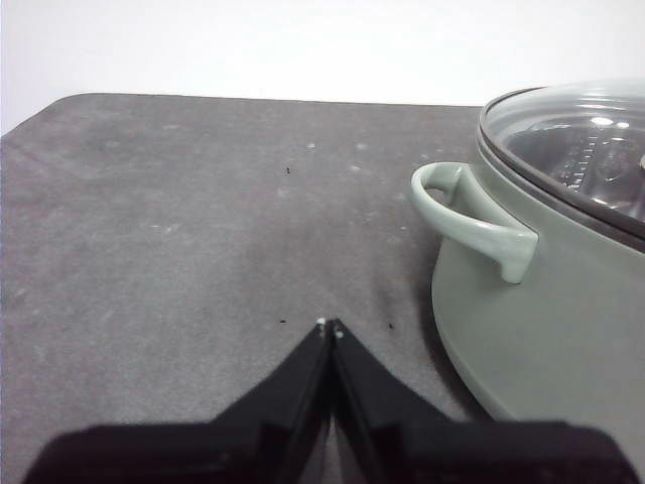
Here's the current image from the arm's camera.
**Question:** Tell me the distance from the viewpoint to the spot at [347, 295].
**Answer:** 335 mm

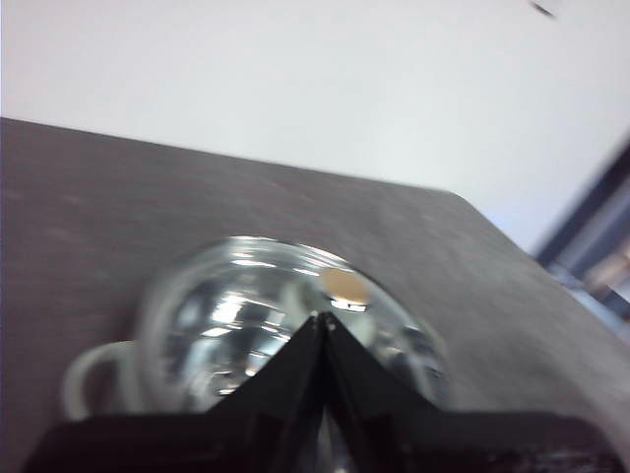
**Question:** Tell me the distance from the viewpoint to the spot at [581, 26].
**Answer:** 1058 mm

